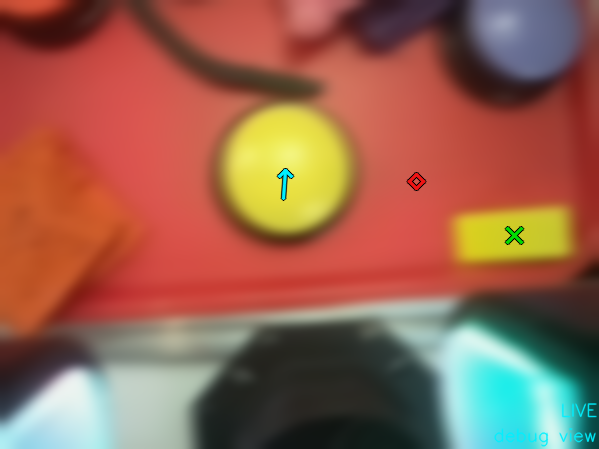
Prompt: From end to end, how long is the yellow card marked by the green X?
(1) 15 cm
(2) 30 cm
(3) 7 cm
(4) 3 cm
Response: 3

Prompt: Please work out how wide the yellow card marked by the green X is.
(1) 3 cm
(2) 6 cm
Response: 1

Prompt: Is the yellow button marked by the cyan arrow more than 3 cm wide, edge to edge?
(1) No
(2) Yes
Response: 2

